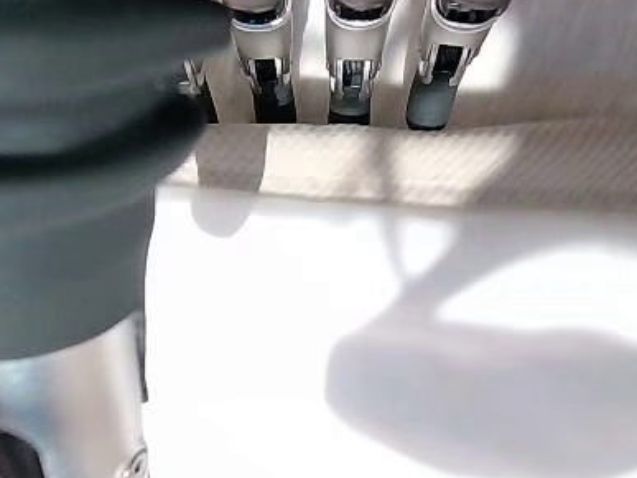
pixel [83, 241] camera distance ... 6.6 cm
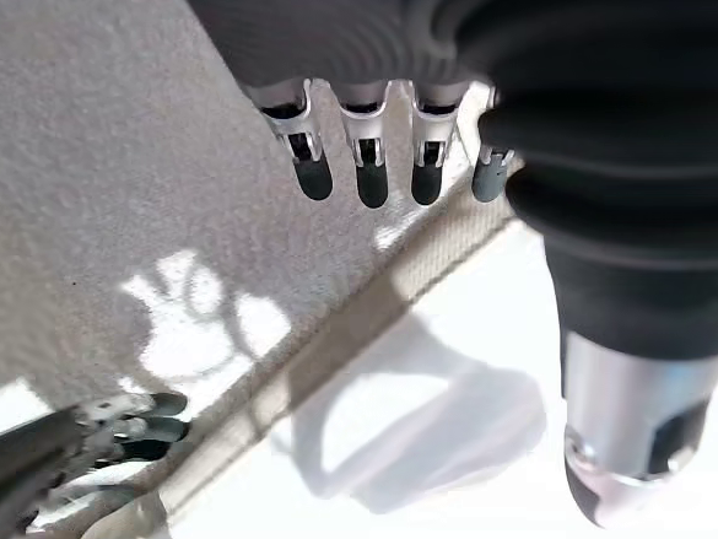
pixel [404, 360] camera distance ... 27.5 cm
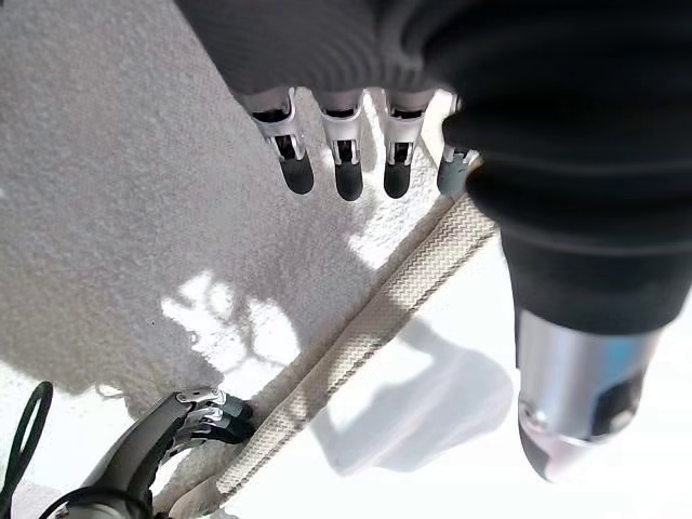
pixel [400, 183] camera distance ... 19.1 cm
